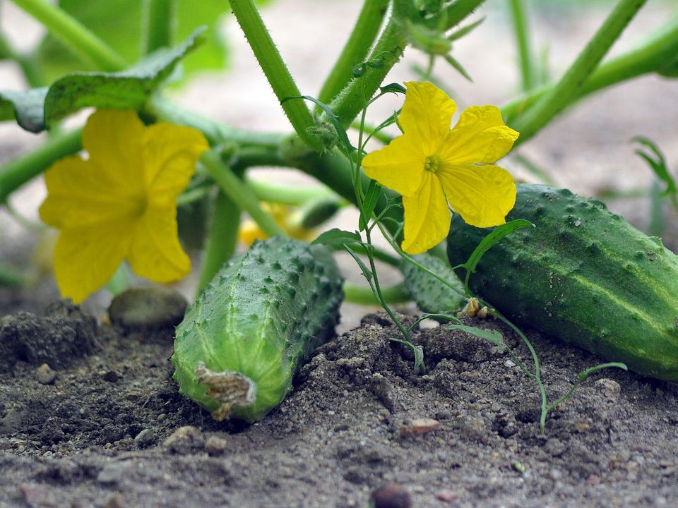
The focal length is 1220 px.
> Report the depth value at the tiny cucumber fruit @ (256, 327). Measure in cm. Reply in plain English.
Roughly 29 centimeters from the viewpoint.
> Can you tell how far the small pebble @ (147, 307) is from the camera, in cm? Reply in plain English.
Depth: 35 centimeters.
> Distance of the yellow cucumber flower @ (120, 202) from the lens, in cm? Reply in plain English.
The yellow cucumber flower @ (120, 202) sits about 37 centimeters away.
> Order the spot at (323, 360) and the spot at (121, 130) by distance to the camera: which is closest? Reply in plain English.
It's the spot at (323, 360).
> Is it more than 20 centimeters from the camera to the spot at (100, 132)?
yes
